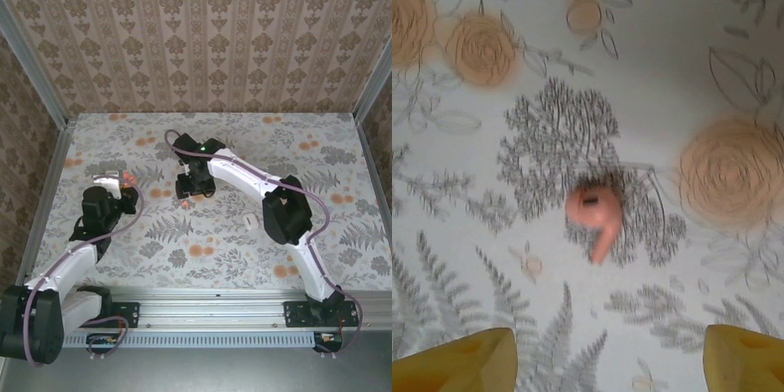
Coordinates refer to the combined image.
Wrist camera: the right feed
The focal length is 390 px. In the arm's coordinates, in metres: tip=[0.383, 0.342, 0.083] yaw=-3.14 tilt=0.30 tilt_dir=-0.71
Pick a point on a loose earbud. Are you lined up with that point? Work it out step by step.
Loose earbud: pixel (594, 211)
Where the gripper would land: (645, 246)
Gap right in the image ≈ -0.017 m
Gap up in the image ≈ 0.018 m
Image right, in the arm's axes = (cos(yaw), sin(yaw)) = (cos(-3.14), sin(-3.14)) = (-1.000, -0.002)
Image up, in the arm's axes = (-sin(yaw), cos(yaw)) = (0.002, -1.000)
Move = gap right × image right + gap up × image up = -0.017 × (-1.000, -0.002) + 0.018 × (0.002, -1.000) = (0.017, -0.018) m
Goal = tip + move = (0.383, 0.342) + (0.017, -0.018) = (0.400, 0.324) m
Distance to move = √(0.017² + (-0.018)²) = 0.025 m
Lined up (within 0.02 m)? 0.025 ≥ 0.02, so no
